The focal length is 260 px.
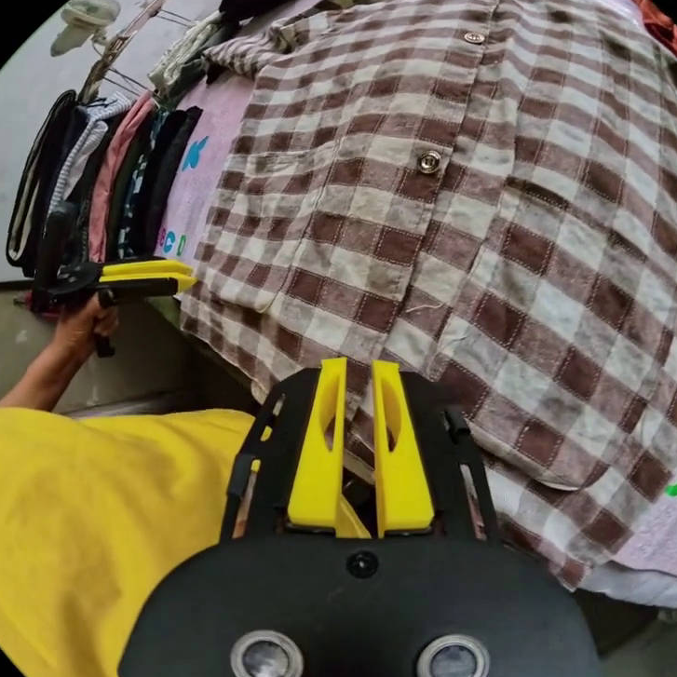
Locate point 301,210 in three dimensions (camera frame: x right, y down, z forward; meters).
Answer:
(-0.044, -0.148, 0.282)

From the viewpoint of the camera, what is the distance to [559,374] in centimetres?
15.2

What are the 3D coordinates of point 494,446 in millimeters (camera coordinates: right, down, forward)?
(125, 85, 173)

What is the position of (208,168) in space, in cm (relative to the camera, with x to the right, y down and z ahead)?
(-27.8, -36.3, 45.0)

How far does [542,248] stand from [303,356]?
0.797 feet

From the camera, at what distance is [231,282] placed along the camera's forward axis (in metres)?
0.339

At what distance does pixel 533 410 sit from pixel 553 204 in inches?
6.65

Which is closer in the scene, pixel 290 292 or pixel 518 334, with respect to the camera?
pixel 518 334

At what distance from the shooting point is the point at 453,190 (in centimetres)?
19.6

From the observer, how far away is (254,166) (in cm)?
33.3

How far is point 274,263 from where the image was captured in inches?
11.79

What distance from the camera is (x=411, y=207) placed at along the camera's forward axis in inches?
8.28

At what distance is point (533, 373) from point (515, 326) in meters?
0.039

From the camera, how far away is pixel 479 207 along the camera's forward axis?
0.610ft

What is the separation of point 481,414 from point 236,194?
1.401ft

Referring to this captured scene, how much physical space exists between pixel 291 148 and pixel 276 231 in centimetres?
12.3

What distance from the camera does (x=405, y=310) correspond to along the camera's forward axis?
0.220 m

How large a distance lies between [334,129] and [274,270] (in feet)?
0.613

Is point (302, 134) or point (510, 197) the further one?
point (302, 134)

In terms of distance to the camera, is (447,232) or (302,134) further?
(302,134)

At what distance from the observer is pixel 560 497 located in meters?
0.149
